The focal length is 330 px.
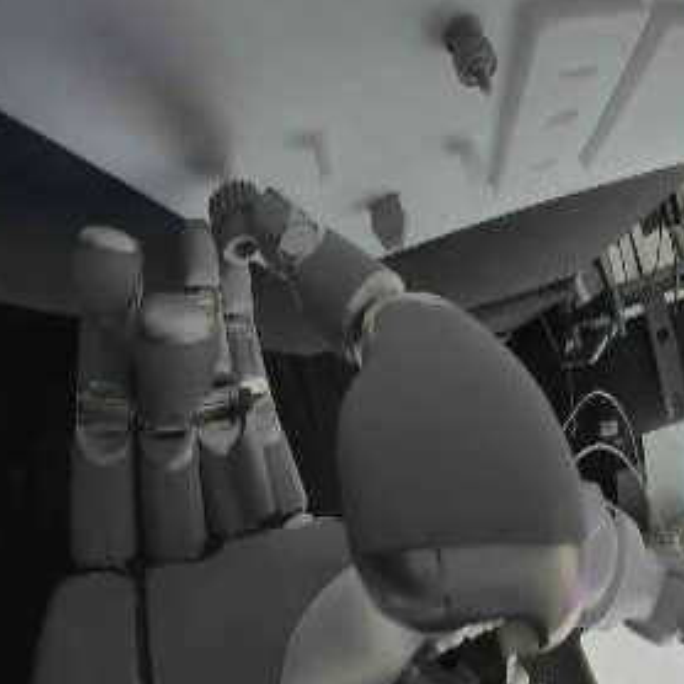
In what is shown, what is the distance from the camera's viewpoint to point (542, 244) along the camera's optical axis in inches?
13.49

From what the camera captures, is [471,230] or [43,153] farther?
[471,230]

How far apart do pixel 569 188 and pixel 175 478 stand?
0.911ft

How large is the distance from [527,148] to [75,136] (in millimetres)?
205

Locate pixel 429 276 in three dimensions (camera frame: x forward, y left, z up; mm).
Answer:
(370, -100, 59)

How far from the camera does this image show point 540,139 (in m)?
0.143

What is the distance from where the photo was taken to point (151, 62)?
0.243ft

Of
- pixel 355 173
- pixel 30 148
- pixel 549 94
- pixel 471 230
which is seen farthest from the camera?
pixel 471 230

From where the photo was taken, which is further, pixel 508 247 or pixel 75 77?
pixel 508 247

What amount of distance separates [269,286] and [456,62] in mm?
221

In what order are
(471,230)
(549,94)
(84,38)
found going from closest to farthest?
(84,38), (549,94), (471,230)

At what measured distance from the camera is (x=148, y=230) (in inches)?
6.31

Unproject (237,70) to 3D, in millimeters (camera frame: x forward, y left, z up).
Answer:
(87, 32, 69)

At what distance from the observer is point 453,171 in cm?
17.0

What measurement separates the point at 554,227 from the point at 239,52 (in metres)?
0.330

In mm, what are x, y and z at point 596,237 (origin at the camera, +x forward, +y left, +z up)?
(361, -338, 107)

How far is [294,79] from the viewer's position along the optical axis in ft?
0.320

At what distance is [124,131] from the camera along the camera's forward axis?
0.092m

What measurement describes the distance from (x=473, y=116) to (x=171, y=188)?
13.7 cm

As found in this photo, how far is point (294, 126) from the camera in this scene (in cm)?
11.7

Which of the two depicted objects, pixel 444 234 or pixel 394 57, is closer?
pixel 394 57

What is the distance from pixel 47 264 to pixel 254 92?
165 mm

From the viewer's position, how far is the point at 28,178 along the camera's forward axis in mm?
93
